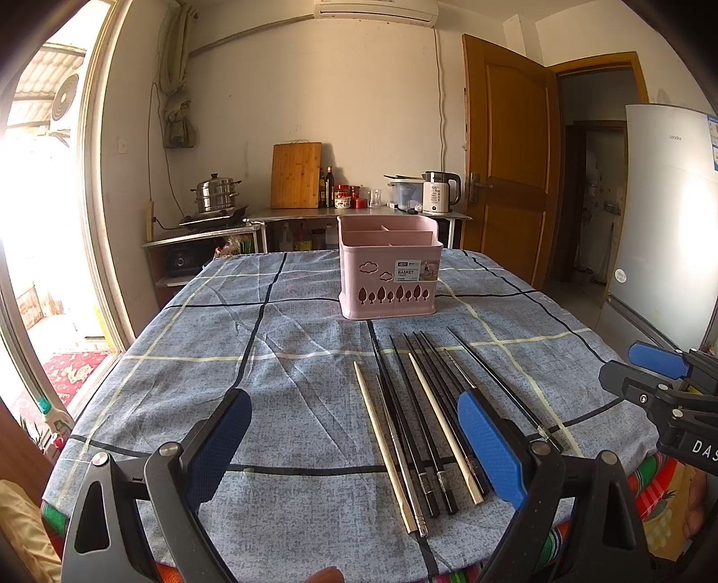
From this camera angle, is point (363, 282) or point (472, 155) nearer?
point (363, 282)

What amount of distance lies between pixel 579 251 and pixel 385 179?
2.748m

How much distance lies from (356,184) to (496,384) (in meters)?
1.670

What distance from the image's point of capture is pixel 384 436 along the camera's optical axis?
0.223 metres

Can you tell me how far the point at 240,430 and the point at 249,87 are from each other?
2.033 m

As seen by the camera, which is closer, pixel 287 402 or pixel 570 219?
pixel 287 402

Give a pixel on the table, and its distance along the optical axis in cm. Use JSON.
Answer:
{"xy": [180, 359], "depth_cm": 30.7}

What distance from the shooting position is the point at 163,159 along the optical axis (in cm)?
120.3

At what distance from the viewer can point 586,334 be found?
34.1 cm

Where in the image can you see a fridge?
(669,224)

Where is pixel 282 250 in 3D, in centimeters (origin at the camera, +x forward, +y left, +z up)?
(163.3, 45.4, 39.0)

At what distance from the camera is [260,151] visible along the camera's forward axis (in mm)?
1489

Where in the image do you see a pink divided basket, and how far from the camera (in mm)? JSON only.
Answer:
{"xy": [388, 267], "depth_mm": 381}

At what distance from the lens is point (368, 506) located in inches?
6.40

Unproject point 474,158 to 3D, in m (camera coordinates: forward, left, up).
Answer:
(1.299, -0.684, 0.893)

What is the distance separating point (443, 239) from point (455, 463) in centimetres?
157.9

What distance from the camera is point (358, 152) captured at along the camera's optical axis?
156.2 centimetres

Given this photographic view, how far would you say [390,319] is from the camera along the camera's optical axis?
400mm

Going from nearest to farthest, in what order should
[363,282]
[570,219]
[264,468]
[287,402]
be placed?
[264,468] < [287,402] < [363,282] < [570,219]

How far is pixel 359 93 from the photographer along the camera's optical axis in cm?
136.7
